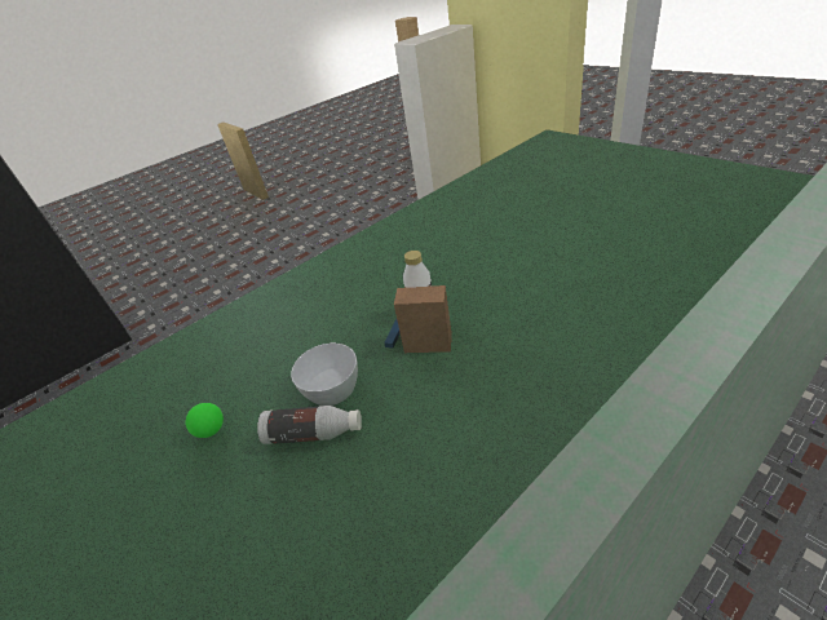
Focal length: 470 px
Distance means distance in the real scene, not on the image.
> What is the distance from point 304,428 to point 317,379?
14.2 centimeters
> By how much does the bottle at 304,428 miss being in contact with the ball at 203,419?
8.1 centimeters
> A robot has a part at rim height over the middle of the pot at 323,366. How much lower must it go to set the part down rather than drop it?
5.0 centimeters
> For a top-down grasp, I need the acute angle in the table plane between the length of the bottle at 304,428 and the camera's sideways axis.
1 deg
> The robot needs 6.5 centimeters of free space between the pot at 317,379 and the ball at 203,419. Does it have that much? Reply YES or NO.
YES
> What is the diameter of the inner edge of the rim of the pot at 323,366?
10.9 centimeters
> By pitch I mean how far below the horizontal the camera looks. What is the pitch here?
39 deg
